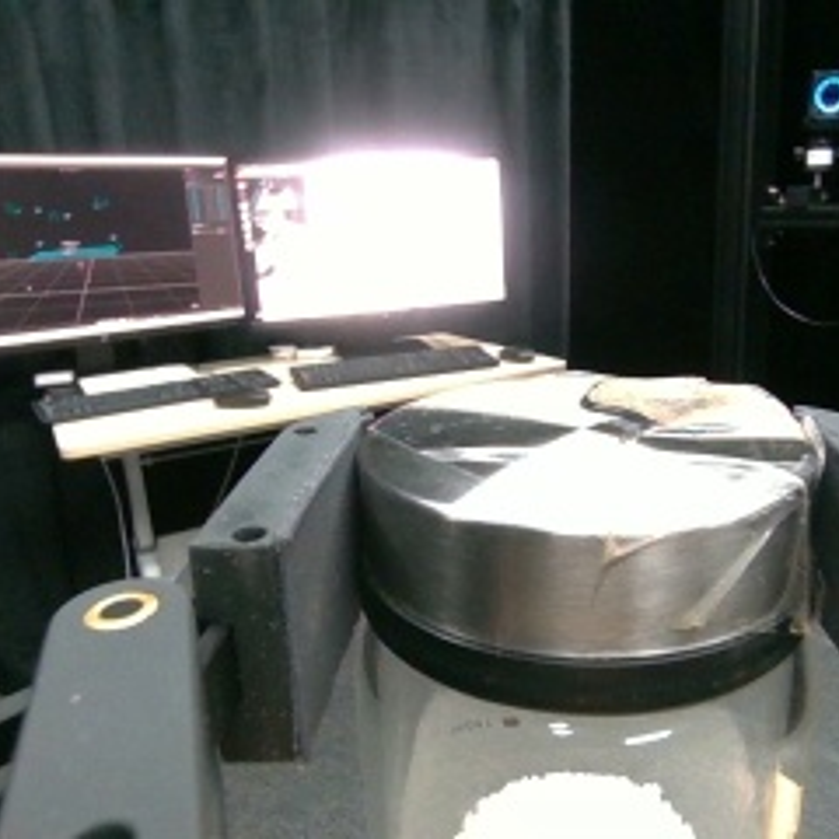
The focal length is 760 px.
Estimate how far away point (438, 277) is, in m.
1.868
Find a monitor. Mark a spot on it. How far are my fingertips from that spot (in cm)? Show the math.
Where the fingertips would meet: at (568, 470), depth ≈ 11.4 cm
Monitor: at (64, 249), depth ≈ 149.2 cm
Forward = object depth - fingertip depth = 149.2 - 11.4 = 137.8 cm
Right of the fingertips ≈ -87.9 cm
Down from the fingertips ≈ -34.5 cm
Total distance = √(forward² + right² + down²) = √(137.8² + (-87.9)² + (-34.5)²) = 167.0 cm
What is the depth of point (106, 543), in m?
1.739
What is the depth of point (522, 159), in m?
2.102
